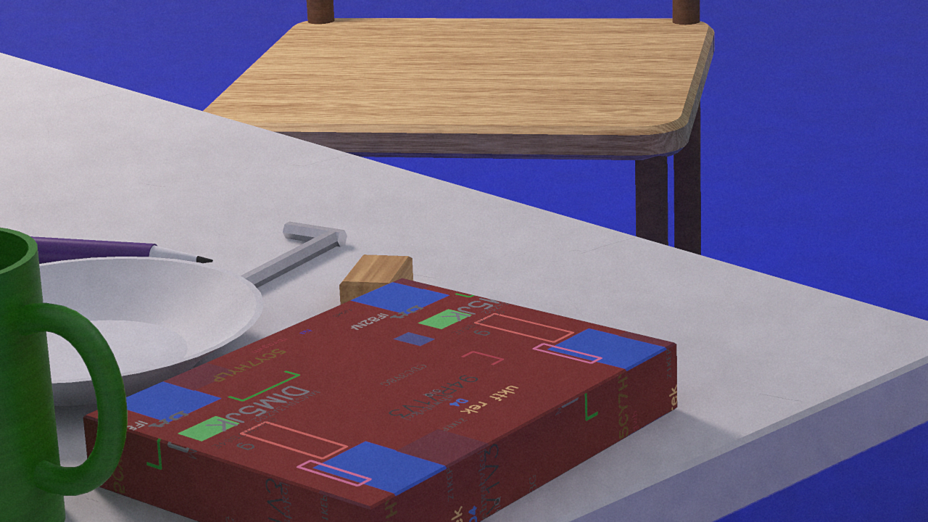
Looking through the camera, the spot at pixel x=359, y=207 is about 1147 millimetres away.
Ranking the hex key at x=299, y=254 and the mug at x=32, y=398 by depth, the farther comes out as the hex key.
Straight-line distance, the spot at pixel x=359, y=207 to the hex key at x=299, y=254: 93 millimetres.
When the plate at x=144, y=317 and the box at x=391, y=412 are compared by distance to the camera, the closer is the box.
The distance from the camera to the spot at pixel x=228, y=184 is 1195 millimetres.
